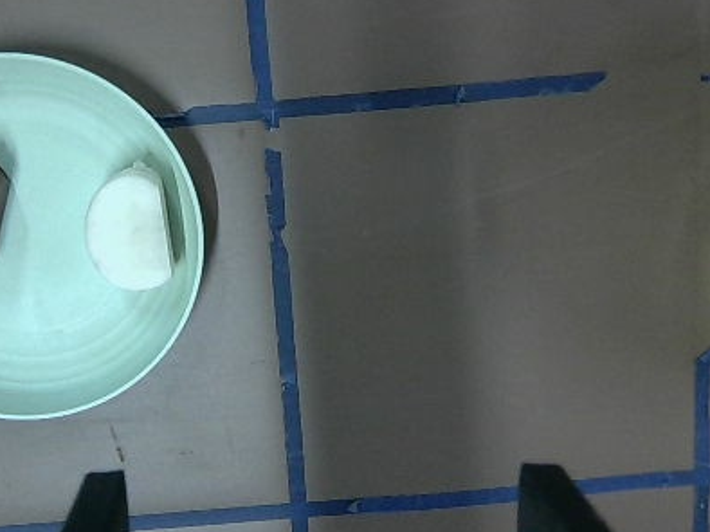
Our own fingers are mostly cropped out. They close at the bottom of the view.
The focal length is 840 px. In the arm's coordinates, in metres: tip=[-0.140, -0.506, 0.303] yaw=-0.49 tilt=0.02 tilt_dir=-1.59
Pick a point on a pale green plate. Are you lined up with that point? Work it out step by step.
Pale green plate: at (24, 339)
Going straight down, the gripper lands at: (276, 238)
Gap right in the image ≈ -0.144 m
Gap up in the image ≈ -0.054 m
Image right, in the arm's axes = (cos(yaw), sin(yaw)) = (cos(-0.49), sin(-0.49)) = (0.882, -0.471)
Image up, in the arm's axes = (-sin(yaw), cos(yaw)) = (0.471, 0.882)
Move = gap right · image right + gap up · image up = -0.144 · (0.882, -0.471) + (-0.054) · (0.471, 0.882) = (-0.152, 0.020) m
Goal = tip + move = (-0.140, -0.506) + (-0.152, 0.020) = (-0.292, -0.486) m
Distance to move = √((-0.152)² + 0.020²) = 0.153 m
Lined up (within 0.02 m)? 0.153 ≥ 0.02, so no
